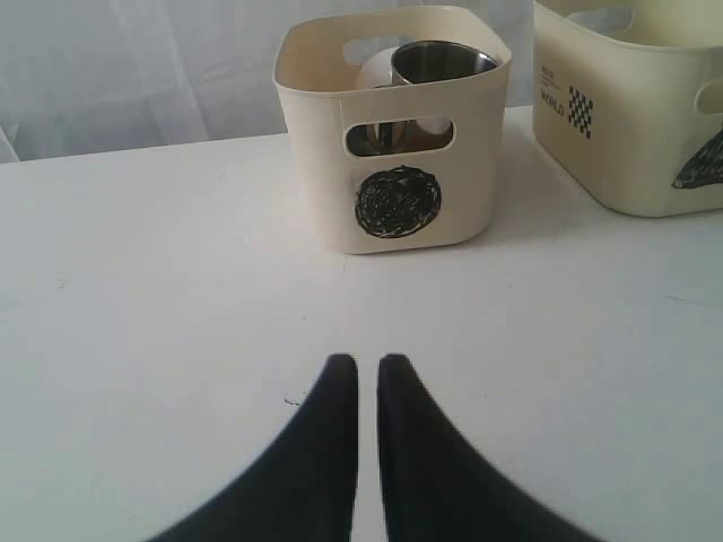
### What's the depth of pixel (268, 503) in this frame? Round it.
0.07 meters.

### Could you figure out which of pixel (336, 252) and pixel (558, 311) is farther away?
Pixel (336, 252).

### Ranking pixel (385, 155) and pixel (173, 194) by distance from the camera, which comes out farther?
Pixel (173, 194).

### Which sits in front relative to the camera, pixel (270, 515) or pixel (37, 468)?
Pixel (270, 515).

